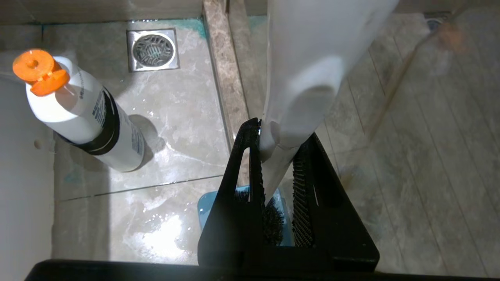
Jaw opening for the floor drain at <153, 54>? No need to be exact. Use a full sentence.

The real-world width of the floor drain at <153, 54> is close to 97 millimetres.

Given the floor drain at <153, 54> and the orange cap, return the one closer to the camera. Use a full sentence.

Looking at the floor drain at <153, 54> and the orange cap, what sits nearer the lens is the orange cap.

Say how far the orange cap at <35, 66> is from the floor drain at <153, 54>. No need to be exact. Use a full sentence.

The orange cap at <35, 66> and the floor drain at <153, 54> are 333 millimetres apart.

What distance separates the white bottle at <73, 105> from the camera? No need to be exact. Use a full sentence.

The white bottle at <73, 105> lies at roughly 243 millimetres from the camera.

